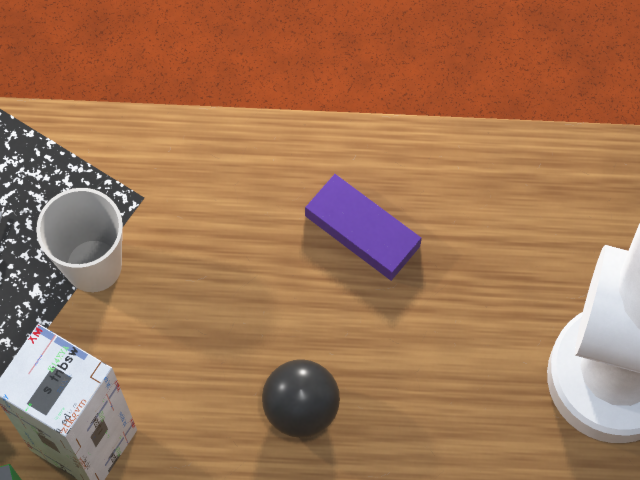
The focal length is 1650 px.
distance between the block at pixel [363, 227] and the box at pixel [66, 406] (feet) ... 1.2
the cup at pixel [83, 237] → the ball at pixel [300, 398] length (feet) ... 0.9
the block at pixel [363, 227] range from camera (feet) ... 4.9
farther one between the box at pixel [66, 406] and the cup at pixel [83, 237] ... cup
the ball at pixel [300, 398] depth (from camera) (feet) ... 4.5
est. distance point [370, 108] to point [386, 261] (feet) ... 3.6
point [106, 436] z distance from camera (feet) ... 4.4
